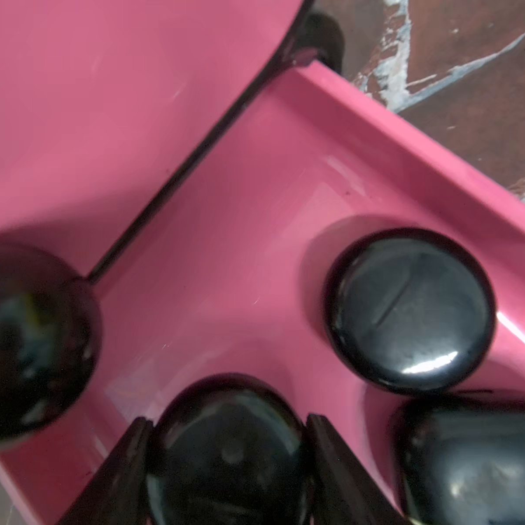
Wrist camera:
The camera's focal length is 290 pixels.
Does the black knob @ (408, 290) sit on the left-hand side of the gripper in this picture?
no
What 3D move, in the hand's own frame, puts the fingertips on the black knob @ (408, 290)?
right: 2.1 inches, up: 1.6 inches, forward: 0.5 inches
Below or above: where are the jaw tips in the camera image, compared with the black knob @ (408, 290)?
below
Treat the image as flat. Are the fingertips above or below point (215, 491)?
above
